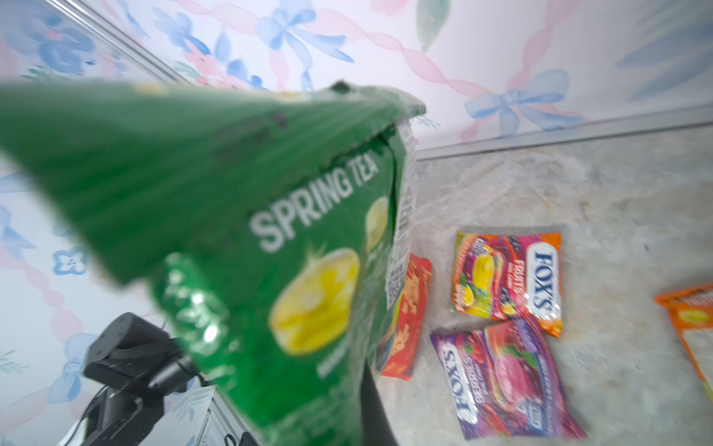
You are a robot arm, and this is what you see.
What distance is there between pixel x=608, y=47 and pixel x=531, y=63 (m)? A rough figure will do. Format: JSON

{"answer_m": 0.08}

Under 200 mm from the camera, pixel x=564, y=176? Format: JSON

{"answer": false}

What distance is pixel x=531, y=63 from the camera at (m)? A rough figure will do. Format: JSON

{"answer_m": 0.37}

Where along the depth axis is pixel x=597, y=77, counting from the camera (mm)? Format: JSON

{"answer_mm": 353}

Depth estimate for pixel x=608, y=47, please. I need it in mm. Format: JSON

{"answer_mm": 320}

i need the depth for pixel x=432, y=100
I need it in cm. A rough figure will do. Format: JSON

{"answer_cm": 48}

